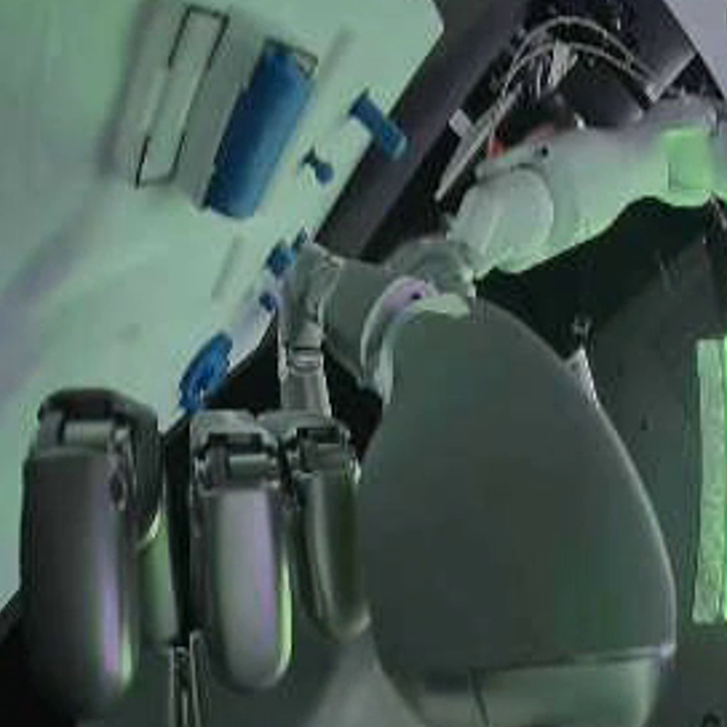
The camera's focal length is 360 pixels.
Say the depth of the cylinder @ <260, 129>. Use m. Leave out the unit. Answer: 0.130
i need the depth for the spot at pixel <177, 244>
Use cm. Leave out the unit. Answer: 17.8
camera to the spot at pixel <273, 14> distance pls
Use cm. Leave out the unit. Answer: 12.2
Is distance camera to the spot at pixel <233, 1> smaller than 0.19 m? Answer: Yes.
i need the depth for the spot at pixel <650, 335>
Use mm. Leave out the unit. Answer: 2343
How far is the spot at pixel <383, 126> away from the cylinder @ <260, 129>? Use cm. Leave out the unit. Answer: 12.9
